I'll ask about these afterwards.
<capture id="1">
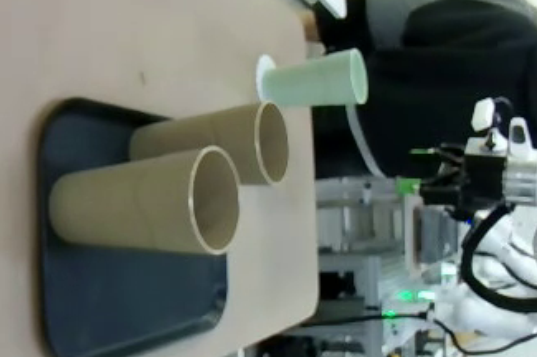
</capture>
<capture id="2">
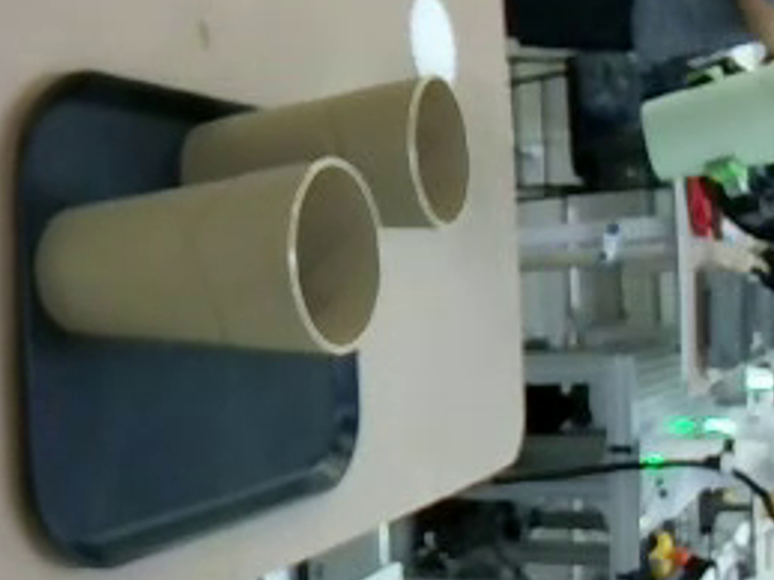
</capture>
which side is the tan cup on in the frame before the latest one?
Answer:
Left
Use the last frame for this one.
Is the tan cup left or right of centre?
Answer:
Left
